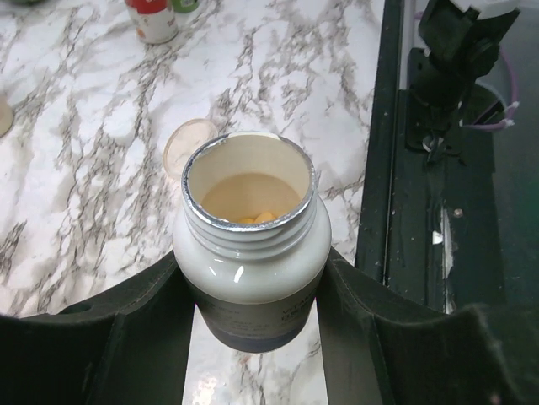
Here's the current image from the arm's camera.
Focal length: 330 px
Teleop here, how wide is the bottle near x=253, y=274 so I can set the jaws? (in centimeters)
approximately 4.9 cm

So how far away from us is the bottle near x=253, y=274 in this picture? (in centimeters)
approximately 9.0 cm

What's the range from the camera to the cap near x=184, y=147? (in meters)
approximately 0.422 m

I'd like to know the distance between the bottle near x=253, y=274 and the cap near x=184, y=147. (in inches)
approximately 14.2 in

